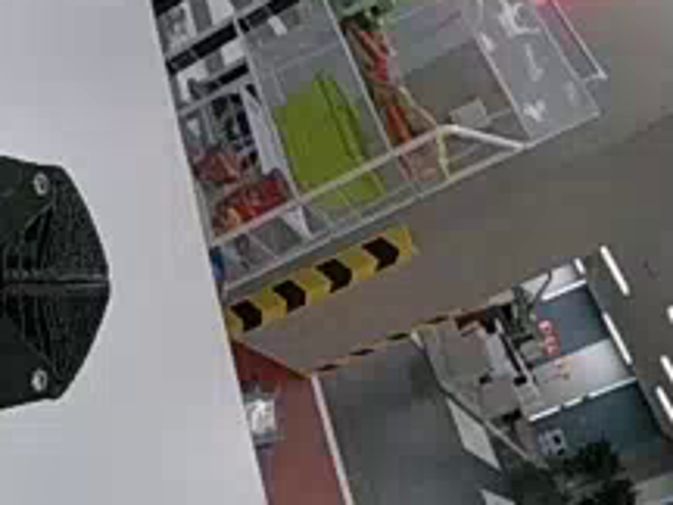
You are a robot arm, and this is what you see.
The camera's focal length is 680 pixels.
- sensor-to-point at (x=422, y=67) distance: 2.7 metres
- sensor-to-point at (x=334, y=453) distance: 3.3 metres
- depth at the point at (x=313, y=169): 1.8 metres
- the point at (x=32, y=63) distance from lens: 0.5 metres
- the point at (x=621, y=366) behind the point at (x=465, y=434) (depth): 3.2 metres
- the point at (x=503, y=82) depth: 2.0 metres
